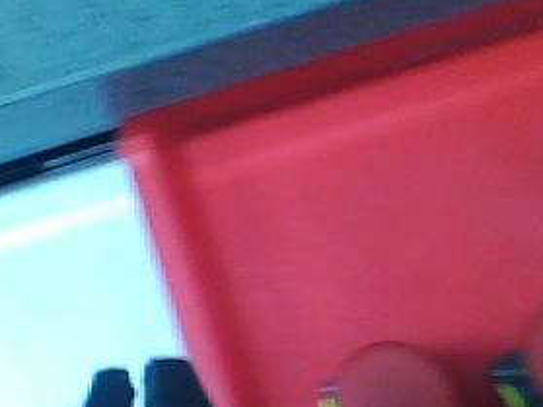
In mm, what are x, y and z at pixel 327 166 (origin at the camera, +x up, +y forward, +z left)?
(16, 414, -24)

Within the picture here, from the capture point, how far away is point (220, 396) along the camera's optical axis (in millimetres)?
357

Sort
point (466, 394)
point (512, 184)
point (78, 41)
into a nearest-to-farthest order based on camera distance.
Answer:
point (78, 41), point (466, 394), point (512, 184)

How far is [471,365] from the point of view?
387 mm

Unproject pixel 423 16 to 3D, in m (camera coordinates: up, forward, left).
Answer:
(0.070, 0.367, -0.056)

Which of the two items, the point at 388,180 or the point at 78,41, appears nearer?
the point at 78,41

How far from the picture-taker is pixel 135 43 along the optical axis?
33.3 centimetres

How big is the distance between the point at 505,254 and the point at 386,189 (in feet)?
0.171

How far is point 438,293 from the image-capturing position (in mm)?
395

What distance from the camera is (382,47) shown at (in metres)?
0.393

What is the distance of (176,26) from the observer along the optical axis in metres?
0.335

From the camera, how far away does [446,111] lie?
41.9 cm

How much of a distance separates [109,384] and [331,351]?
0.292m

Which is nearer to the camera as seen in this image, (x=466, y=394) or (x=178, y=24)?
(x=178, y=24)

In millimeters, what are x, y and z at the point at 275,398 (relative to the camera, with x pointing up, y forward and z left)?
(-77, 385, -1)

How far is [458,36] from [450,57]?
0.064ft

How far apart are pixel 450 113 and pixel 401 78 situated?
2.5 centimetres

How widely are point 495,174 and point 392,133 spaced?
44mm

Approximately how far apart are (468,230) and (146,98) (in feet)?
0.464

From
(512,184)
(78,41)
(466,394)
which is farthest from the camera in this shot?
(512,184)

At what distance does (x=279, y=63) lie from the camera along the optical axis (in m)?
0.365

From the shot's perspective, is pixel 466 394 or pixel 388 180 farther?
pixel 388 180

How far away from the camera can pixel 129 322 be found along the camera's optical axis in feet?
1.308
